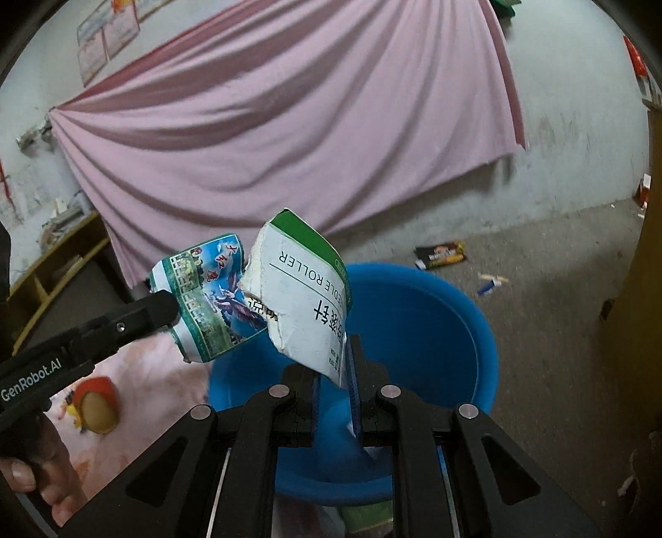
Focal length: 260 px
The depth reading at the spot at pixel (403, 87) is 63.1 cm.
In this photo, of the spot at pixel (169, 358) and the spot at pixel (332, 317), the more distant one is the spot at pixel (169, 358).
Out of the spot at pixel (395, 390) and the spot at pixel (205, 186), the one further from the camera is the spot at pixel (205, 186).
